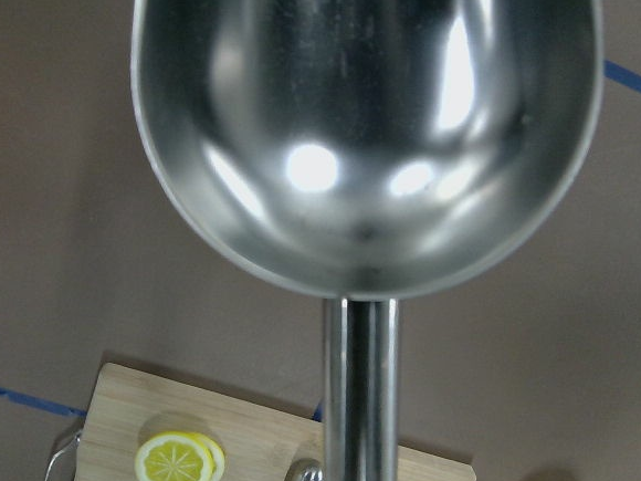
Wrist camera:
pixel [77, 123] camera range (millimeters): 346
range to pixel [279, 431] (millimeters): 416
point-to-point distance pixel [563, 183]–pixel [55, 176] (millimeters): 336
